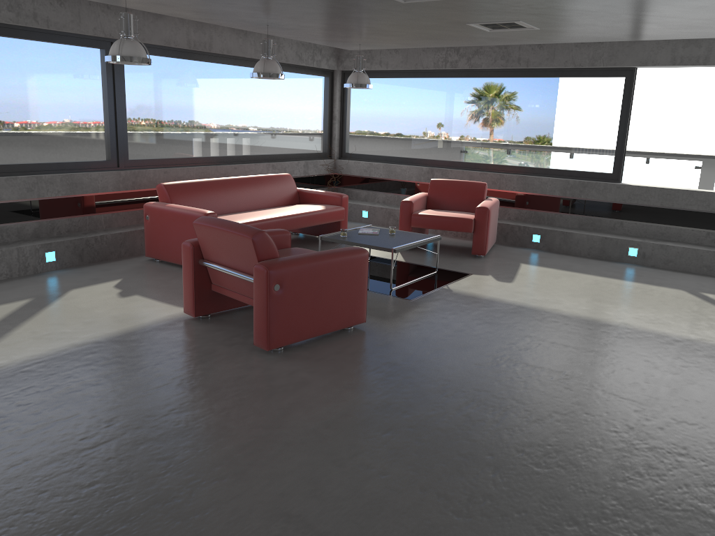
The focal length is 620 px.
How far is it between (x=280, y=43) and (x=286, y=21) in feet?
9.49

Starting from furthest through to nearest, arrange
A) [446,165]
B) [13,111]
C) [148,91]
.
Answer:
1. [446,165]
2. [148,91]
3. [13,111]

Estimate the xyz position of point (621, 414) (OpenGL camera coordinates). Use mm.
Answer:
(1602, -891, -3752)

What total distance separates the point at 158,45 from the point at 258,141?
2.21 m

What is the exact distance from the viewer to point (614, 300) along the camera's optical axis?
6.23 metres

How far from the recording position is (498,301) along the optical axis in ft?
19.9

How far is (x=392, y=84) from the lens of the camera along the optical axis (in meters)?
10.1

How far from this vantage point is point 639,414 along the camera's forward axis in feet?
12.4

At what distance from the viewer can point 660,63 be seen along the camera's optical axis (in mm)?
7733

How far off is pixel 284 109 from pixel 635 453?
780cm

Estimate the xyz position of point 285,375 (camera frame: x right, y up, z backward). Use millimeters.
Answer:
(-481, -719, -4125)

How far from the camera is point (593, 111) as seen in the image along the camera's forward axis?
27.7 ft

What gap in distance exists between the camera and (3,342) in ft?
14.8

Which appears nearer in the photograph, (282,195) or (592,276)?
(592,276)

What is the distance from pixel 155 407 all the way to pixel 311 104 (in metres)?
7.55

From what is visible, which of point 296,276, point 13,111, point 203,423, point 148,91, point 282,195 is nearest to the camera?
point 203,423

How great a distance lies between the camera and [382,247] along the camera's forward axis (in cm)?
628

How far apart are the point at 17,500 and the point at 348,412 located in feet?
5.63

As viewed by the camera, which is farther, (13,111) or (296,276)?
(13,111)

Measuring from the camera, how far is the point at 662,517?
2.77 metres

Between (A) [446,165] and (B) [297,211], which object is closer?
(B) [297,211]

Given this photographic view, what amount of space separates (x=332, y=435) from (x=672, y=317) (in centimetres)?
390

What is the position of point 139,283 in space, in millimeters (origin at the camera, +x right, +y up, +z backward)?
(-2174, -157, -6169)
